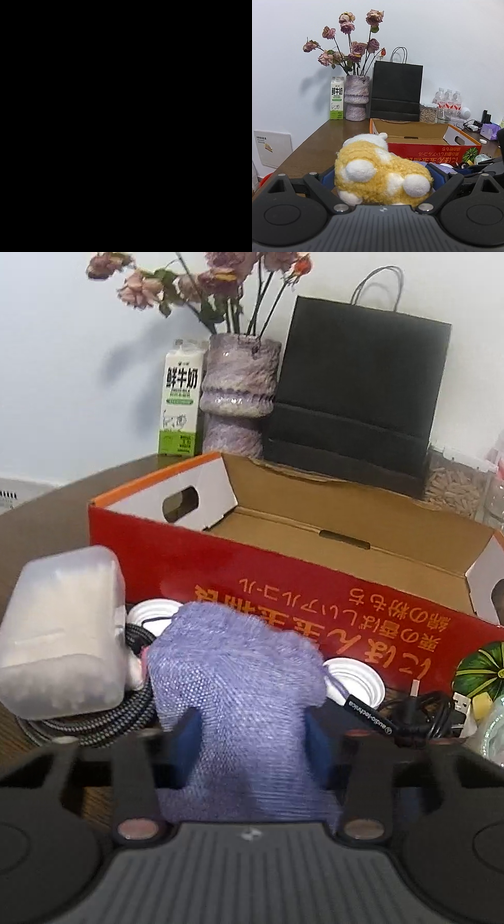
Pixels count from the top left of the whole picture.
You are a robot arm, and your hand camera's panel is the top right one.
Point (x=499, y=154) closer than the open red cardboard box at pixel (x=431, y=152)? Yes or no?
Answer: no
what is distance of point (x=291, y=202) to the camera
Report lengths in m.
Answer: About 0.055 meters.
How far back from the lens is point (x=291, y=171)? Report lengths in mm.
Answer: Depth: 299 millimeters.
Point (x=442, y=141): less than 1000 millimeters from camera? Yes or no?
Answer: yes
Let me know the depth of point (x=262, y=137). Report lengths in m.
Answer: 0.922 meters or so.
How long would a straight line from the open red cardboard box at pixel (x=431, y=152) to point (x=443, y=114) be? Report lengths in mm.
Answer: Around 507 millimeters.
